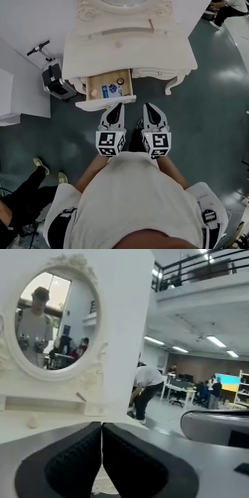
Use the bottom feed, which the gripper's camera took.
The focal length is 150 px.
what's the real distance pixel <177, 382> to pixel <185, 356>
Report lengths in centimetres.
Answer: 102.0 cm or so.
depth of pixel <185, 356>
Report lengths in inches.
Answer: 222.4 in or so.
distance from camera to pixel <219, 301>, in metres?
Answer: Close to 2.308 m.
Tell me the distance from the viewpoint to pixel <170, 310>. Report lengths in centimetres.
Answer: About 325.0 cm.
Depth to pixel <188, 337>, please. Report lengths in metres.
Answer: Looks like 4.978 m.
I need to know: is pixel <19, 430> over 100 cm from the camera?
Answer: No
